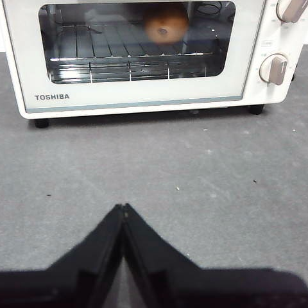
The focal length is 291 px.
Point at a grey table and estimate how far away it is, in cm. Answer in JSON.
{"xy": [9, 186], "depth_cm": 31.0}
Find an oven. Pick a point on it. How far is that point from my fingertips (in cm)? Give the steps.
Where the fingertips would meet: at (124, 224), depth ≈ 12.3 cm
Oven: at (143, 103), depth ≈ 38.9 cm
Forward = object depth − fingertip depth = 38.9 − 12.3 = 26.6 cm
Right of the fingertips ≈ 2.7 cm
Down from the fingertips ≈ -9.8 cm
Distance = √(forward² + right² + down²) = √(26.6² + 2.7² + (-9.8)²) = 28.5 cm
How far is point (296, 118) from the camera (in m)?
0.429
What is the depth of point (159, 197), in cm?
29.5
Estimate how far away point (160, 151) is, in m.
0.362
